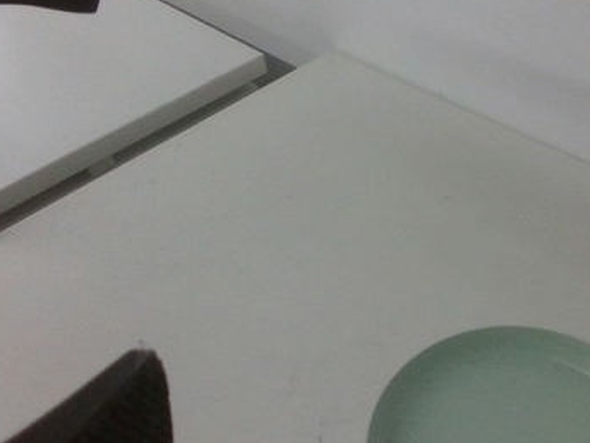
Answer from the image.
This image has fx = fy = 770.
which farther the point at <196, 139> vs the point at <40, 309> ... The point at <196, 139>
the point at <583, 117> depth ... 26 inches
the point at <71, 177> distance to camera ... 32 inches
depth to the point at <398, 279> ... 24 inches
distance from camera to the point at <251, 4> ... 40 inches
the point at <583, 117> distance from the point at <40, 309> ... 19 inches
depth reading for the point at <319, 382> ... 22 inches
